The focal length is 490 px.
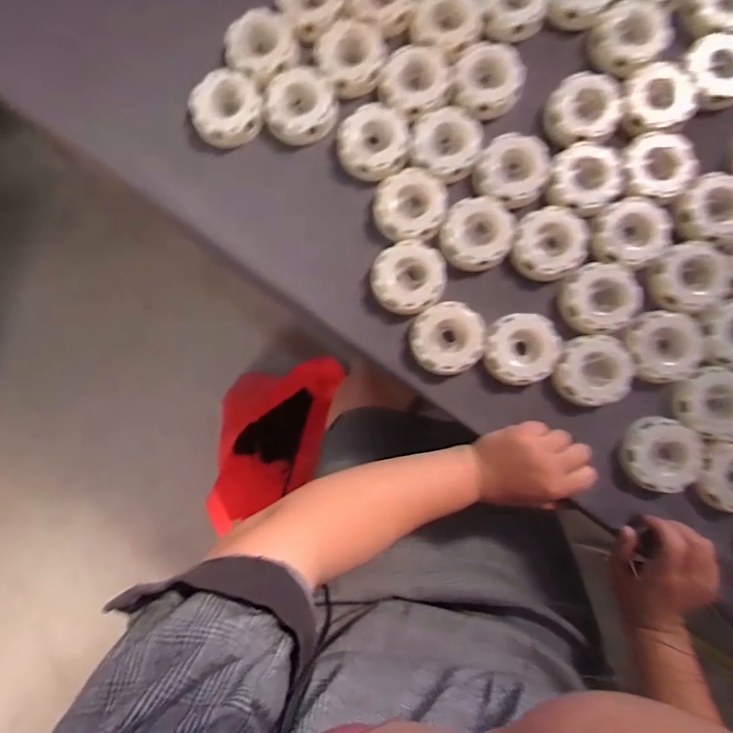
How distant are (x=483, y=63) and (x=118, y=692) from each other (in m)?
0.555

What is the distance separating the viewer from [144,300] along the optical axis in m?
1.177

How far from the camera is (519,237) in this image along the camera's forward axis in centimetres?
46.4

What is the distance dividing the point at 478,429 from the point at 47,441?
1.129m

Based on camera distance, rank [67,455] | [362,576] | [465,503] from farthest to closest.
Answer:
[67,455]
[362,576]
[465,503]

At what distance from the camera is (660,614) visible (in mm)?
447

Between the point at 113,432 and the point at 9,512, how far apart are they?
0.946 ft

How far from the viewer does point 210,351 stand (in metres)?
1.212

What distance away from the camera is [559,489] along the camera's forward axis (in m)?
0.433

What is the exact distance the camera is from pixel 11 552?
115.6 cm

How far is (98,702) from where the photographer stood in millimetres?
217

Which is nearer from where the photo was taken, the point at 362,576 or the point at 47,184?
the point at 362,576

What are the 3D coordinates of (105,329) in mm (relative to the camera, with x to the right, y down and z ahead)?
(-624, -90, 1178)

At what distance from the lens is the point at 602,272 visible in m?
0.451

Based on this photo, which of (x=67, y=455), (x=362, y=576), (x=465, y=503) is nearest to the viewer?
(x=465, y=503)

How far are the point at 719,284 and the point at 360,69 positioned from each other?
42.0 centimetres

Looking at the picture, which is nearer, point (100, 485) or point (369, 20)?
point (369, 20)

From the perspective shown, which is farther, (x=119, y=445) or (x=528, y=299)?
(x=119, y=445)

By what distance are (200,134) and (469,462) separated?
40.9 cm

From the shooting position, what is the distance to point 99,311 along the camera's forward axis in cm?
116.3

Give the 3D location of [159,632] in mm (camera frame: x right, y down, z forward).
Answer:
(-99, 127, 236)

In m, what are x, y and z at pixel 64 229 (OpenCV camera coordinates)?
(-0.775, -0.353, 1.263)

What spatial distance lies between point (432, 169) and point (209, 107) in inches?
8.71
